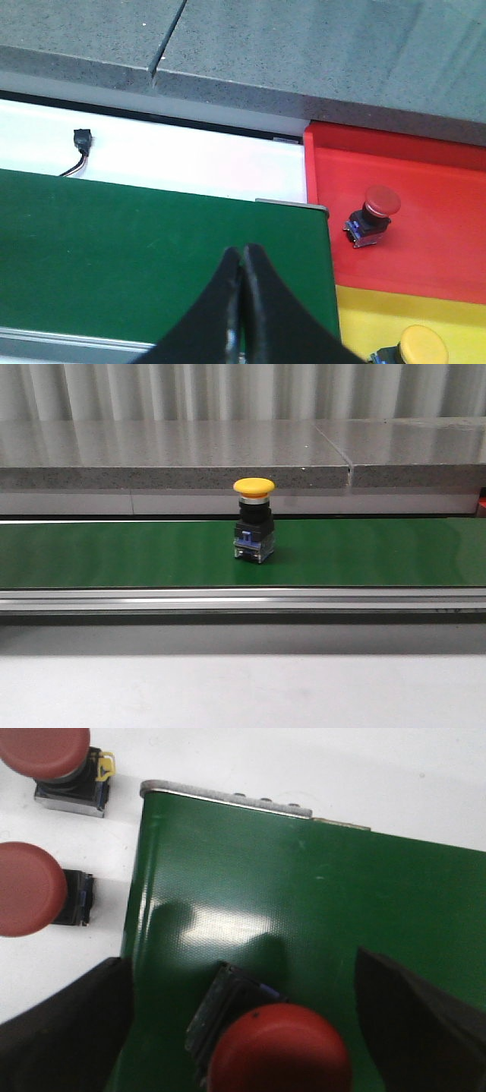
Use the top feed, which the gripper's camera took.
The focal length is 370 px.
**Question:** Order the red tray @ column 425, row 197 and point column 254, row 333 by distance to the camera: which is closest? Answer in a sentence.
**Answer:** Depth-wise, of the red tray @ column 425, row 197 and point column 254, row 333, the nearer is point column 254, row 333.

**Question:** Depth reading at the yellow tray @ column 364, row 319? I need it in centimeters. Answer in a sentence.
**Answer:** Judging by eye, the yellow tray @ column 364, row 319 is 38.7 cm from the camera.

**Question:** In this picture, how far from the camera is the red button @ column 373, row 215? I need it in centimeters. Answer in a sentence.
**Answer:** The depth of the red button @ column 373, row 215 is 40.3 cm.

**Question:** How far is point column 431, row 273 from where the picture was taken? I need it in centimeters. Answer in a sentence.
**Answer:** The distance from the camera to point column 431, row 273 comes out to 43.2 cm.

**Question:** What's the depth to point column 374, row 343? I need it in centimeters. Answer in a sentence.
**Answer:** The z-distance from the camera to point column 374, row 343 is 37.2 cm.

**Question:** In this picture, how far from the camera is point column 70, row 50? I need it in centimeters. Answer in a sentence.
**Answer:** The depth at point column 70, row 50 is 48.1 cm.

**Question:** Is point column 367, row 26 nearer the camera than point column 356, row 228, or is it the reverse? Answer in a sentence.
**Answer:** Depth-wise, of point column 367, row 26 and point column 356, row 228, the nearer is point column 356, row 228.

